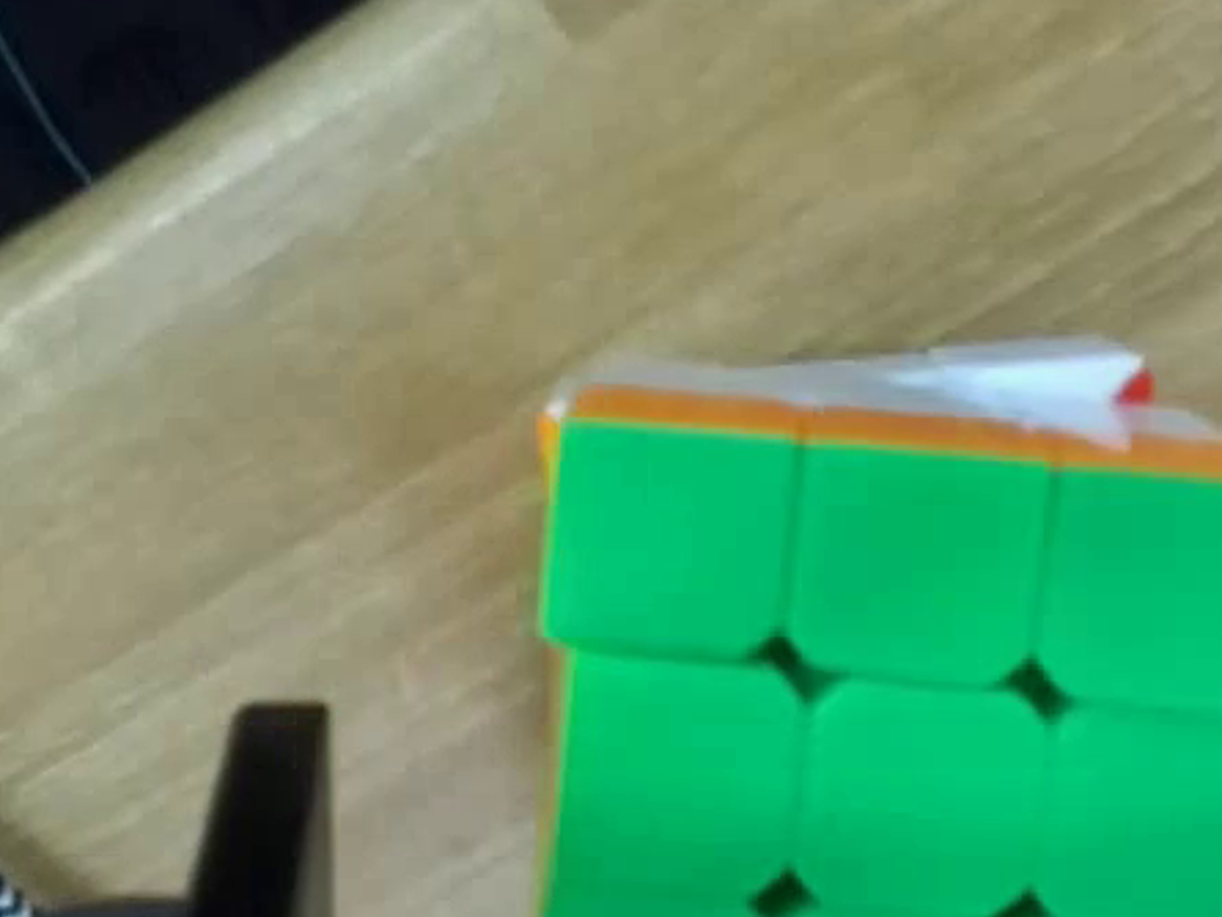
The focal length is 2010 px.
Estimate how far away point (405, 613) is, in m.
0.21
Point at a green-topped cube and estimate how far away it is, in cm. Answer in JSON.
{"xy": [668, 495], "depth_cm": 14.8}
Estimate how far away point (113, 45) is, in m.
0.93
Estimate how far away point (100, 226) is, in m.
0.20
